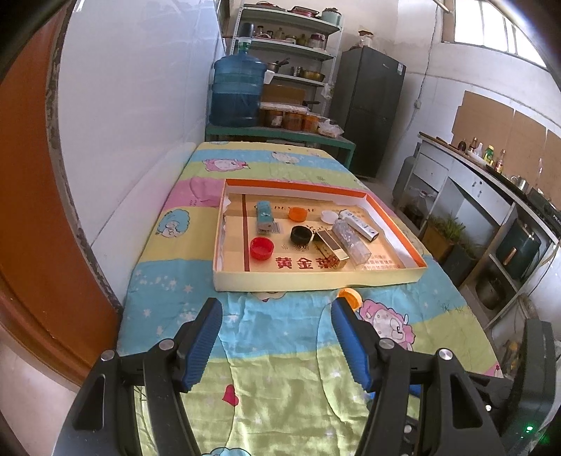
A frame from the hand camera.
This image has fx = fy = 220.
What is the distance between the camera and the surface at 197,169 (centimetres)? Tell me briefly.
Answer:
The surface at 197,169 has a depth from the camera of 48.4 centimetres.
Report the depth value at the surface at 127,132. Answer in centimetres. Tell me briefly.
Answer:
From the viewpoint of this photo, the surface at 127,132 is 18.2 centimetres away.
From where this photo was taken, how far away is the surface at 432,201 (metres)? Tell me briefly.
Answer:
Looking through the camera, the surface at 432,201 is about 1.272 metres away.
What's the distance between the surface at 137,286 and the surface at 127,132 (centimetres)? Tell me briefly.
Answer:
Measured point to point, the surface at 137,286 and the surface at 127,132 are 18.2 centimetres apart.
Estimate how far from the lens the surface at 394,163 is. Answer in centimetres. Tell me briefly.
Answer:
The surface at 394,163 has a depth from the camera of 203.2 centimetres.
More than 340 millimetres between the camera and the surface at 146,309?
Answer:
No.
